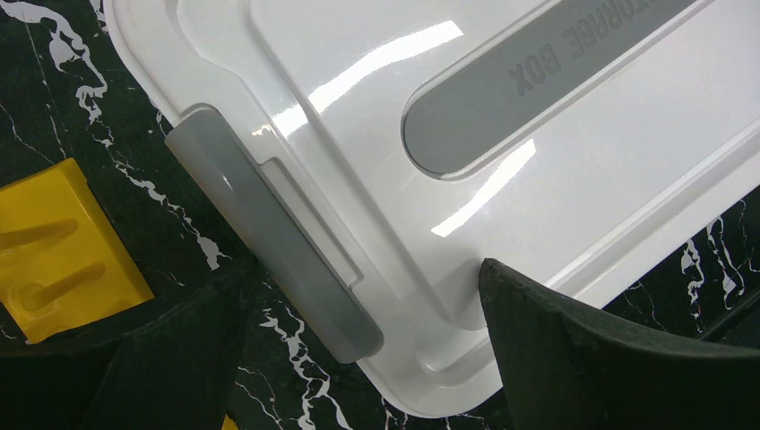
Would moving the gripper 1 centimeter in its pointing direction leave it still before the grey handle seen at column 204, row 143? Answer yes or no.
yes

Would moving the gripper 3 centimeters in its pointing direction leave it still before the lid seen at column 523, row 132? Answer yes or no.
yes

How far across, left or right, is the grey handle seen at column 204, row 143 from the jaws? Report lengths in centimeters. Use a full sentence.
The left-right offset of the grey handle seen at column 204, row 143 with respect to the end effector is 5 centimeters to the left.

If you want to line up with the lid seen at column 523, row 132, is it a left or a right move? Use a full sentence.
Aligning the TCP with the lid seen at column 523, row 132 requires a shift to the right.

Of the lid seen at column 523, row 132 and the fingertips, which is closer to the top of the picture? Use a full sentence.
The lid seen at column 523, row 132 is closer to the top edge than the fingertips.

